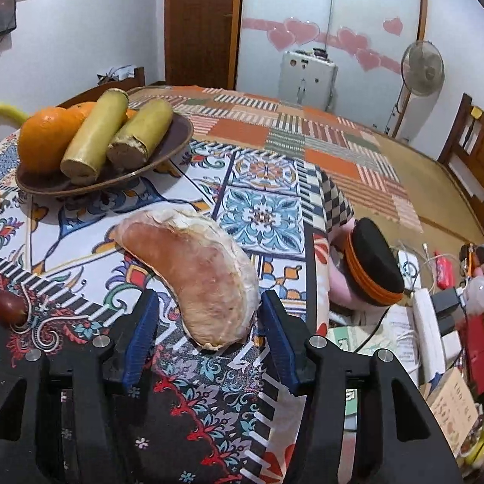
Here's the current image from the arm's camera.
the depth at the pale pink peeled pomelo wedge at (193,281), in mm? 123 millimetres.
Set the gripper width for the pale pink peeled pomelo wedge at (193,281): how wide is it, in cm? 4.5 centimetres.
